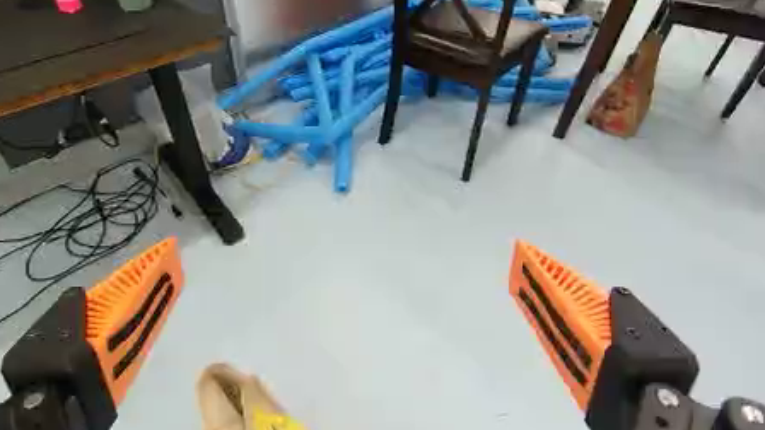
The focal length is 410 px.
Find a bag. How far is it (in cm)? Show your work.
Pixel: (622, 106)
Endpoints: (608, 131), (658, 32)
Size in pixels = √((658 - 608)² + (131 - 32)²) = 111 px
Real size ≈ 43.8 cm
Distance = focal length · real size / size in pixels = 410 · 43.8 / 111 = 161.8 cm
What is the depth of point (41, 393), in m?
0.104
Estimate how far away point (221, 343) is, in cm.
101.5
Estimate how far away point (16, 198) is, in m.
1.349
